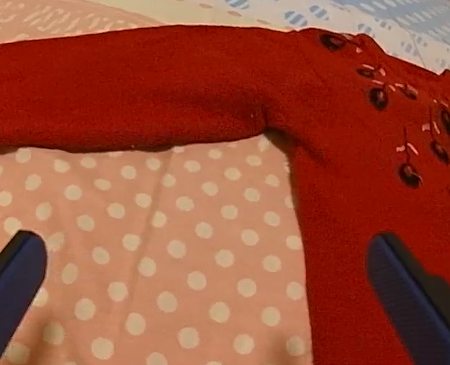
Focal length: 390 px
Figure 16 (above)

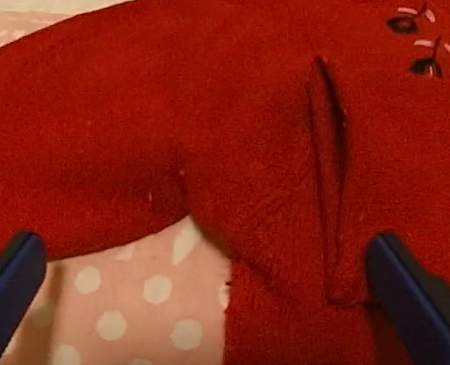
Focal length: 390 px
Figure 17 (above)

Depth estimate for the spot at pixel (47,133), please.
It's 0.150 m away.
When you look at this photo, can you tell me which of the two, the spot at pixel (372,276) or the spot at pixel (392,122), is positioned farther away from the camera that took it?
The spot at pixel (392,122) is further.
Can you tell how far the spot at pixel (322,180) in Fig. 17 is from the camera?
That's 0.131 m.
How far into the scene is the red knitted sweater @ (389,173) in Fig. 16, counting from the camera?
The camera is 0.258 m from the red knitted sweater @ (389,173) in Fig. 16.
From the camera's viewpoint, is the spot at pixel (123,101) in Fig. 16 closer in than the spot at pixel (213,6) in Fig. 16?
Yes
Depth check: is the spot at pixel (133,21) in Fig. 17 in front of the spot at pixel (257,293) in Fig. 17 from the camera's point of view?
No
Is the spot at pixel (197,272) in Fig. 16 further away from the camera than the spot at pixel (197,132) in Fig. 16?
No
